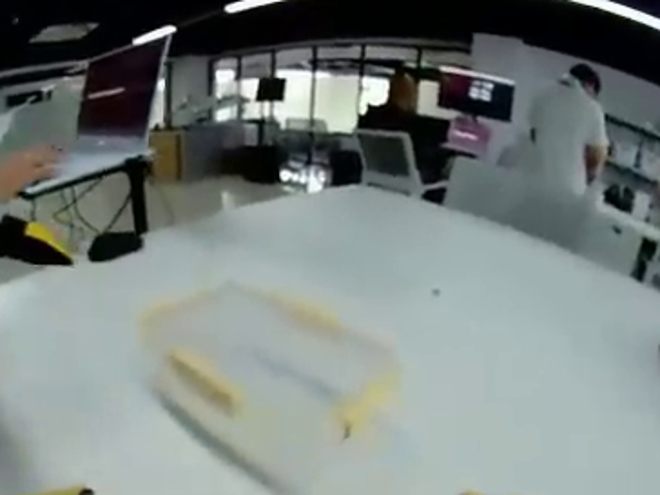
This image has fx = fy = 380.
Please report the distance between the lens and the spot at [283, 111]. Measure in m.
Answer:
roughly 5.32 m
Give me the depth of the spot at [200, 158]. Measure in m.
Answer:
roughly 4.78 m
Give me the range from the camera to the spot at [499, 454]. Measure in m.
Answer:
roughly 0.26 m
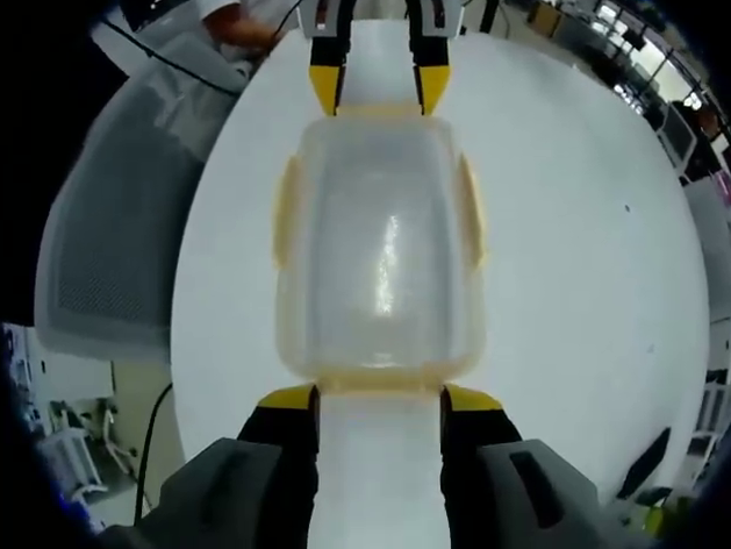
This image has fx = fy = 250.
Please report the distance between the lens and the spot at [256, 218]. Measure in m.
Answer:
roughly 0.21 m
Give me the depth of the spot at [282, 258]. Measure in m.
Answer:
roughly 0.20 m
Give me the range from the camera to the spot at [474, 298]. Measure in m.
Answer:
roughly 0.18 m
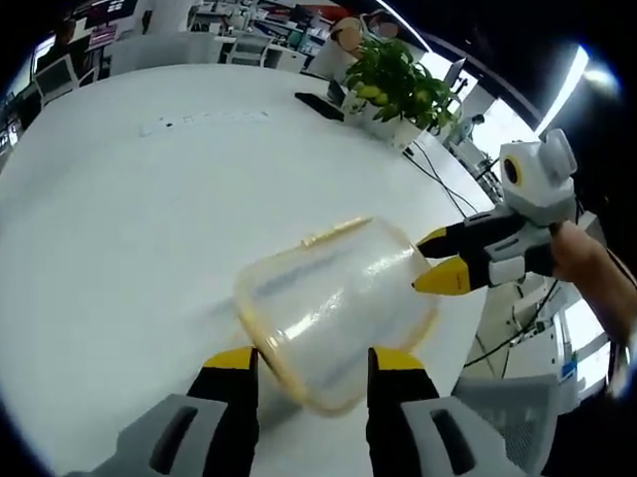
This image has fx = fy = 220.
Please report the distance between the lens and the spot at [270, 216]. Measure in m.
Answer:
roughly 0.25 m
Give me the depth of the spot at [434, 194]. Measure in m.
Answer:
roughly 0.56 m
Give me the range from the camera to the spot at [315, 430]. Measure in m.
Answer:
roughly 0.13 m
